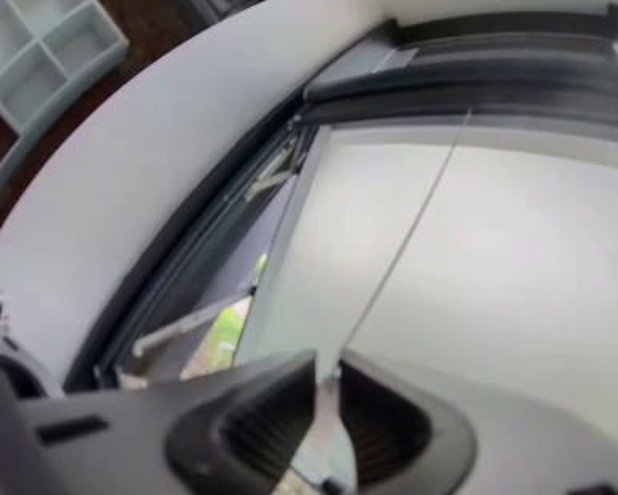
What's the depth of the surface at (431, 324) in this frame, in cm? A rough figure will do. 37 cm
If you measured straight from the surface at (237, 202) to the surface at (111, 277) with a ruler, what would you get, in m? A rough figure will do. 0.30 m
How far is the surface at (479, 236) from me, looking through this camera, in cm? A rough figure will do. 35 cm
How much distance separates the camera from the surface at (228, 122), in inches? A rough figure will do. 20 in
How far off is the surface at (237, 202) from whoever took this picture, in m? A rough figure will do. 0.50 m
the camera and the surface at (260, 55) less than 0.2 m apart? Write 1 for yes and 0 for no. 0
